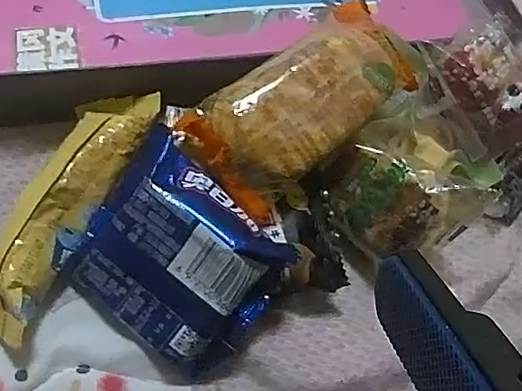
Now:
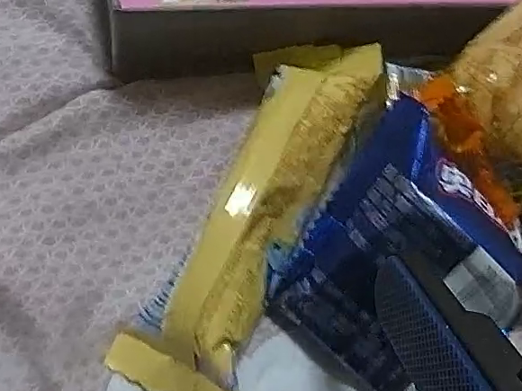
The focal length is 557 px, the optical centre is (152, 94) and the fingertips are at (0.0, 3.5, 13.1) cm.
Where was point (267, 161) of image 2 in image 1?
[56, 170]
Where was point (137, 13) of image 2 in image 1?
out of view
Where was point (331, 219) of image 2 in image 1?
[106, 212]
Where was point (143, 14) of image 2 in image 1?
out of view
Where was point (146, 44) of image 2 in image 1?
out of view
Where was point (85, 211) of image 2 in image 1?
out of view
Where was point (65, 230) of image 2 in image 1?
out of view
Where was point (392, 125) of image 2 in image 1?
[150, 145]
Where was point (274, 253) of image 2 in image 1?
[66, 235]
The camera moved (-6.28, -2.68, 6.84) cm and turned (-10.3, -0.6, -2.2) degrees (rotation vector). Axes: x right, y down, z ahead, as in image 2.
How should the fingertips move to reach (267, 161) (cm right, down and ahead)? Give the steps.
Same point in image 1: (56, 170)
Lens distortion: small
Without the rotation = (56, 170) rotated by (10.3, 0.6, 2.2) degrees = (62, 66)
Disparity in x = 62 − 267 = -205 px
Pixels from centre = 62 − 152 = -90 px
Depth = (focal length × move right − pixels from centre × move ahead) / disparity = (557 × (-6.28) − (-90) × 6.84) / (-205) = (-3497.96 − (-615.6)) / (-205) = -2882.36 / (-205) = 14.1 cm
Right of the camera = (x − centre x) × depth / focal length = (267 − 152) × 14.1 / 557 = 2.9 cm
Down from the camera = (y − centre y) × depth / focal length = (161 − 94) × 14.1 / 557 = 1.7 cm
From the fingertips = (right, down, depth) − fingertips = (2.9, 1.7, 14.1) − (0.0, 3.5, 13.1) = (2.9, -1.8, 1.0) cm
Would the fingertips close on that exact spot? maybe
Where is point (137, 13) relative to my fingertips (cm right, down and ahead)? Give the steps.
Same point in image 1: out of view, so can't triangulate
Depth ≈ 14.8 cm
Right of the camera = (x − centre x) × depth / focal length = (137 − 152) × 14.8 / 557 = -0.4 cm
Down from the camera = (y − centre y) × depth / focal length = (13 − 94) × 14.8 / 557 = -2.2 cm
From the fingertips = (right, down, depth) − fingertips = (-0.4, -2.2, 14.8) − (0.0, 3.5, 13.1) = (-0.4, -5.7, 1.7) cm
Would the fingertips close on that exact spot? no
